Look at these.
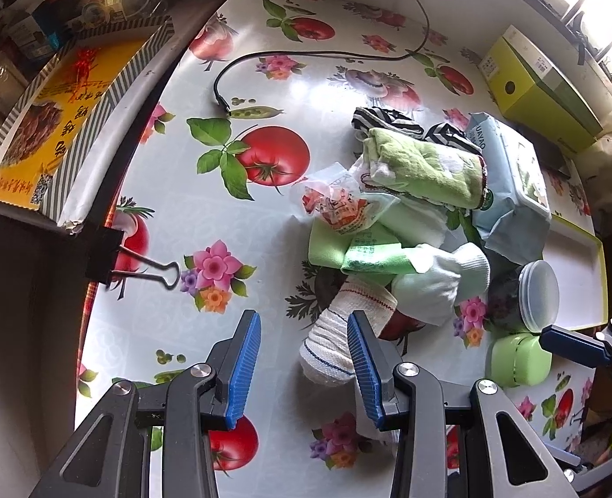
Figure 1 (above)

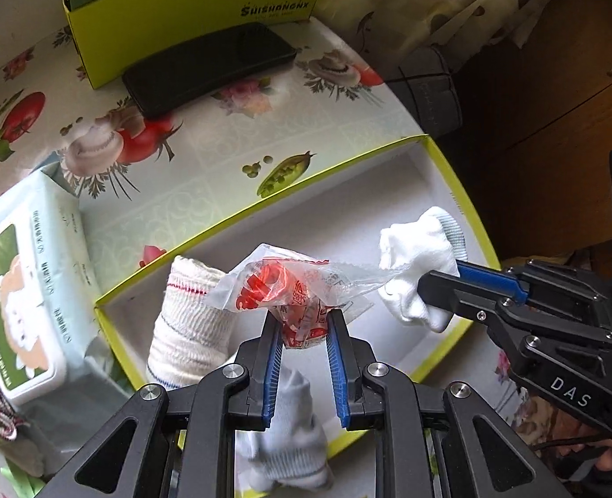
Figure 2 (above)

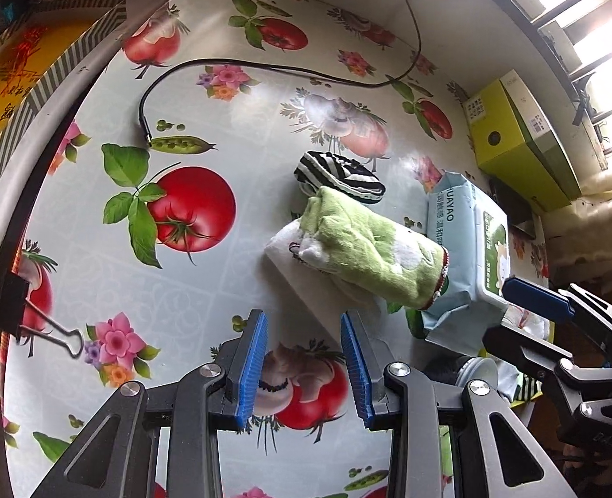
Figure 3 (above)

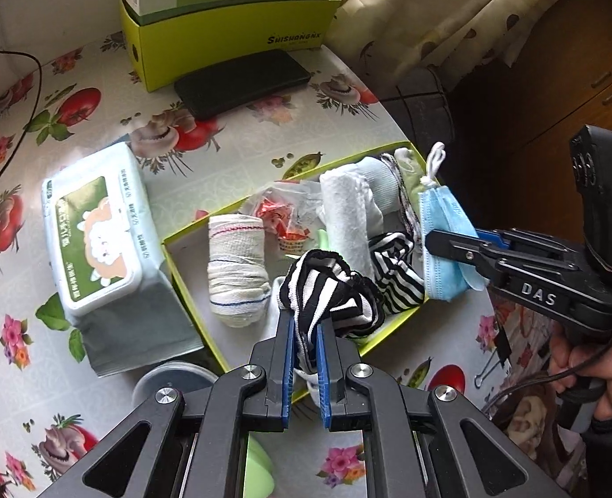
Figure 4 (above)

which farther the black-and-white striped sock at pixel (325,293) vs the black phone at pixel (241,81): the black phone
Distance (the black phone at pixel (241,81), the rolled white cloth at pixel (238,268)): 9 in
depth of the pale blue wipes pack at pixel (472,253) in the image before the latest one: 8 in
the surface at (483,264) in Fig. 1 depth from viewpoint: 8 in
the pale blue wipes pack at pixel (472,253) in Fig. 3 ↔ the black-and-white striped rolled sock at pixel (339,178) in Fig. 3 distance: 5 in
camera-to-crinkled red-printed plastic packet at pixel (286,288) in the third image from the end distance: 4 in
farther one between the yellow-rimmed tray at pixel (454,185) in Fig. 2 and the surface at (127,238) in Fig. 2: the yellow-rimmed tray at pixel (454,185) in Fig. 2
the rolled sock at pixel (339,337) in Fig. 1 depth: 7 in
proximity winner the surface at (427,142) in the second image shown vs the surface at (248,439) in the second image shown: the surface at (248,439) in the second image shown
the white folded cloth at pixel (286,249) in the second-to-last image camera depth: 8 in
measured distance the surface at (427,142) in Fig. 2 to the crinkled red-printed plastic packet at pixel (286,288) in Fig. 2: 8 in
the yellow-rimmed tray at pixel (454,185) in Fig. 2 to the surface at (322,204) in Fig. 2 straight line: 5 in
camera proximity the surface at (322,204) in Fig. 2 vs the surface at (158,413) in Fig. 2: the surface at (158,413) in Fig. 2
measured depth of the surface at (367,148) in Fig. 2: 9 in
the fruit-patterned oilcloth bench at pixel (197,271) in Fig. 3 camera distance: 7 in
